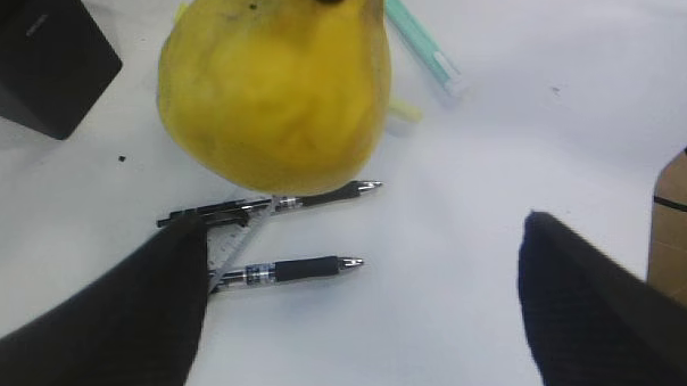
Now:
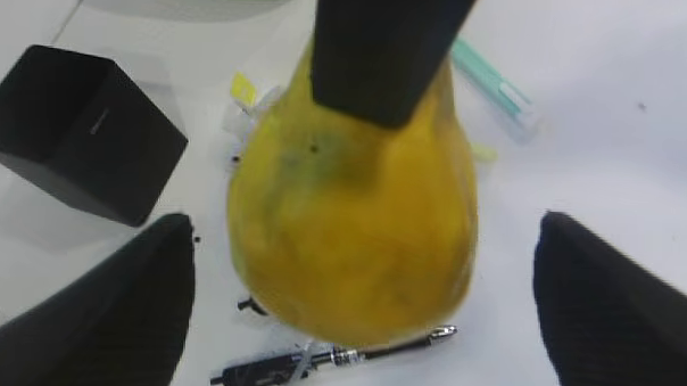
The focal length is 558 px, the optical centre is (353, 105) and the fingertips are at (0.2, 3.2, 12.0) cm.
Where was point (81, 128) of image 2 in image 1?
[17, 27]
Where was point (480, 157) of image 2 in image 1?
[406, 115]
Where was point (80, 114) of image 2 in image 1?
[18, 13]
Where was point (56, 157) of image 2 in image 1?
out of view
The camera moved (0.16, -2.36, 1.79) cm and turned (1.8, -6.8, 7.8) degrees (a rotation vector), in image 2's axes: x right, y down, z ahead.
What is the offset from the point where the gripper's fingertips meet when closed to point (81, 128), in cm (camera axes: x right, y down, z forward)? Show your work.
Same point in image 1: (17, 27)
Lens distortion: small
Corrected for the turn = (17, 27) rotated by (-1.8, 6.8, -7.8) degrees = (96, 88)
Shift in y = 88 − 128 = -40 px
Pixels from centre = 88 − 105 = -17 px
Depth = (focal length × move down − pixels from centre × move ahead) ÷ shift = (558 × (-2.36) − (-17) × 1.79) ÷ (-40) = (-1316.88 − (-30.43)) ÷ (-40) = -1286.45 ÷ (-40) = 32.2 cm
Right of the camera ≈ -15.5 cm
Down from the camera ≈ 1.3 cm
From the fingertips = (right, down, depth) − fingertips = (-15.5, 1.3, 32.2) − (0.2, 3.2, 12.0) = (-15.7, -1.9, 20.2) cm
If I closed now, would that point be between the fingertips? no
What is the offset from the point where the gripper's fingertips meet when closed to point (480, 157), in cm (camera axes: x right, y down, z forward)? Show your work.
Same point in image 1: (406, 115)
Lens distortion: small
Corrected for the turn = (406, 115) rotated by (-1.8, 6.8, -7.8) degrees = (476, 121)
Shift in y = 121 − 157 = -36 px
Pixels from centre = 121 − 105 = 16 px
Depth = (focal length × move down − pixels from centre × move ahead) ÷ shift = (558 × (-2.36) − 16 × 1.79) ÷ (-36) = (-1316.88 − 28.64) ÷ (-36) = -1345.52 ÷ (-36) = 37.4 cm
Right of the camera = (x − centre x) × depth ÷ focal length = (480 − 353) × 37.4 ÷ 558 = 8.5 cm
Down from the camera = (y − centre y) × depth ÷ focal length = (157 − 105) × 37.4 ÷ 558 = 3.5 cm
From the fingertips = (right, down, depth) − fingertips = (8.5, 3.5, 37.4) − (0.2, 3.2, 12.0) = (8.3, 0.3, 25.4) cm
If I closed now, would that point be between the fingertips? no
